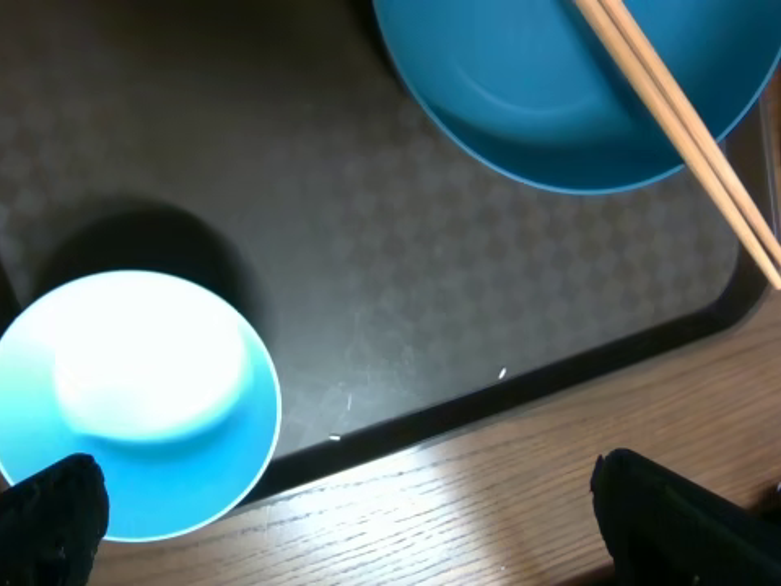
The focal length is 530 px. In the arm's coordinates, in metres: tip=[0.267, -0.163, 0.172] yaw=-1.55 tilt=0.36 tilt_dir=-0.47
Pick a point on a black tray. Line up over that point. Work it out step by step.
Black tray: at (126, 122)
Spot straight below the gripper: (281, 312)
Offset right in the picture ≈ -0.071 m
Offset up in the picture ≈ 0.090 m
Picture right, in the arm's axes = (cos(yaw), sin(yaw)) = (cos(-1.55), sin(-1.55)) = (0.021, -1.000)
Picture up, in the arm's axes = (-sin(yaw), cos(yaw)) = (1.000, 0.021)
Move = offset right × picture right + offset up × picture up = -0.071 × (0.021, -1.000) + 0.090 × (1.000, 0.021) = (0.089, 0.073) m
New position = tip + move = (0.267, -0.163) + (0.089, 0.073) = (0.356, -0.090) m
Distance to move = √(0.089² + 0.073²) = 0.115 m
Already lined up (within 0.02 m)? 0.115 ≥ 0.02, so no
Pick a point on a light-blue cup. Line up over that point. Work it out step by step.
Light-blue cup: at (130, 331)
Spot straight below the gripper: (281, 312)
Offset right in the picture ≈ -0.072 m
Offset up in the picture ≈ -0.008 m
Picture right, in the arm's axes = (cos(yaw), sin(yaw)) = (cos(-1.55), sin(-1.55)) = (0.021, -1.000)
Picture up, in the arm's axes = (-sin(yaw), cos(yaw)) = (1.000, 0.021)
Move = offset right × picture right + offset up × picture up = -0.072 × (0.021, -1.000) + (-0.008) × (1.000, 0.021) = (-0.010, 0.072) m
New position = tip + move = (0.267, -0.163) + (-0.010, 0.072) = (0.257, -0.091) m
Distance to move = √((-0.010)² + 0.072²) = 0.073 m
Already lined up (within 0.02 m)? 0.073 ≥ 0.02, so no
